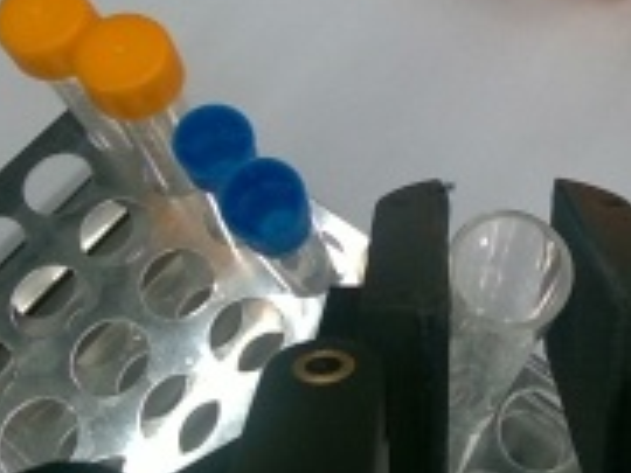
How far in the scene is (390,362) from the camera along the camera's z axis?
0.259ft

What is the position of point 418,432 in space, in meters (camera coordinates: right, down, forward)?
(0.011, 0.021, 0.080)

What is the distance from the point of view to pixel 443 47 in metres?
0.30

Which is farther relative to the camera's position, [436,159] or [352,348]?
[436,159]

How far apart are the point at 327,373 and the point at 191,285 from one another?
0.13 metres

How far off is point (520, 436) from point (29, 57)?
0.449 feet

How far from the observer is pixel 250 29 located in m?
0.32

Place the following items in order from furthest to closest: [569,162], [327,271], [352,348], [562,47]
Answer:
[562,47], [569,162], [327,271], [352,348]

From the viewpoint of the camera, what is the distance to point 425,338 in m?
0.08

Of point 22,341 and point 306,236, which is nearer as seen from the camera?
point 306,236

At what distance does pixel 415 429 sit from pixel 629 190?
0.22 m

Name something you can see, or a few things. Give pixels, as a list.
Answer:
- clear uncapped tube (503, 285)

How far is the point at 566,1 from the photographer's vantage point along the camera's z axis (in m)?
0.30

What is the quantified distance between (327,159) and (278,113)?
0.096 feet

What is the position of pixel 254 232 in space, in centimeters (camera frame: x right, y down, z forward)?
(-1.1, -0.1, 14.6)

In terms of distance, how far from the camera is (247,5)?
0.33 metres

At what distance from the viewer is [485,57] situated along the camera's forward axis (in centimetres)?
29.8

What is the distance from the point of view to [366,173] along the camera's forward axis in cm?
28.5
